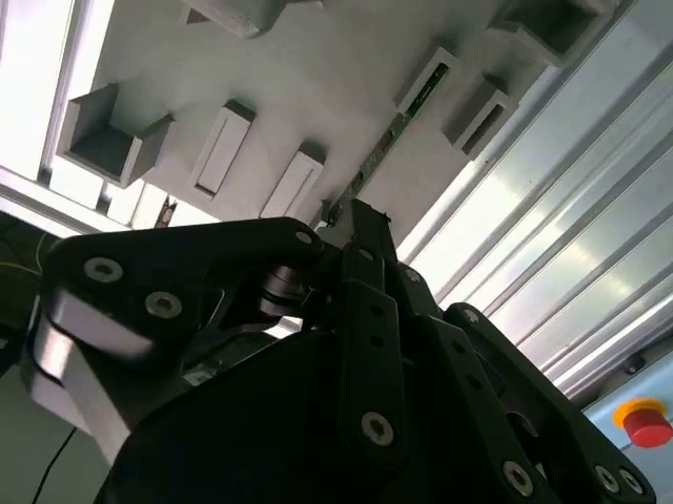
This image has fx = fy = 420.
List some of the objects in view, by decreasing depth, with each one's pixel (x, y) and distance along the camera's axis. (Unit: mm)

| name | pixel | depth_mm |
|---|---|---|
| red emergency stop button | [645, 421] | 301 |
| gray rectangular slot holder | [305, 168] | 243 |
| gray rectangular slot holder | [232, 123] | 230 |
| gray rectangular slot holder | [87, 139] | 228 |
| gray rectangular slot holder | [489, 108] | 207 |
| gray rectangular slot holder | [437, 55] | 195 |
| gray rectangular slot holder | [555, 33] | 189 |

